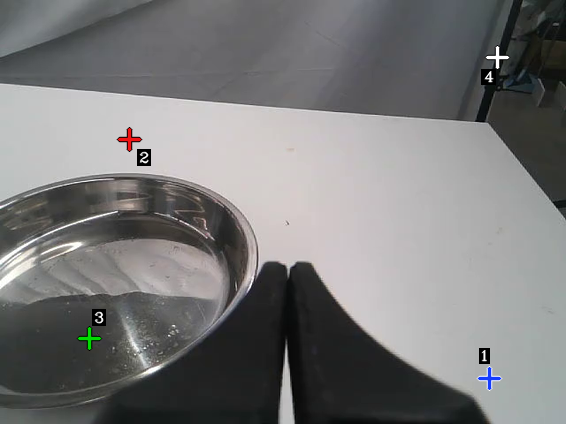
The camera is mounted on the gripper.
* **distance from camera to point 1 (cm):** 30.1
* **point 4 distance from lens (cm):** 101.9
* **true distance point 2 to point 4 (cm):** 87.0
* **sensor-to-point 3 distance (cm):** 29.9
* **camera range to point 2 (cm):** 55.0
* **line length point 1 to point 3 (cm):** 27.4
